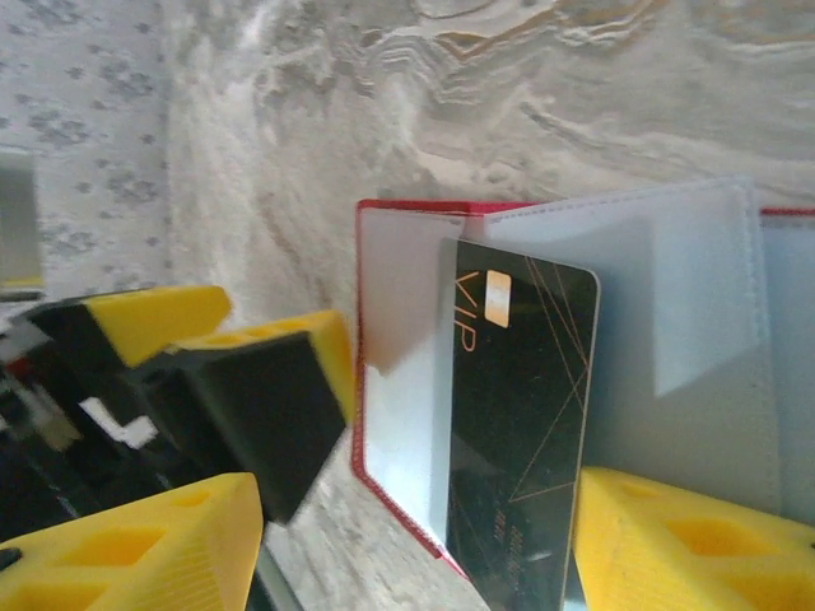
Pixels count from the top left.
If this photo were flipped vertically, which side would the open card holder near (688, 293) be on, left or right?
Answer:
right
Would the centre of the photo get closer to the open card holder near (688, 293) if the open card holder near (688, 293) were nudged slightly leftward?
Answer:
yes
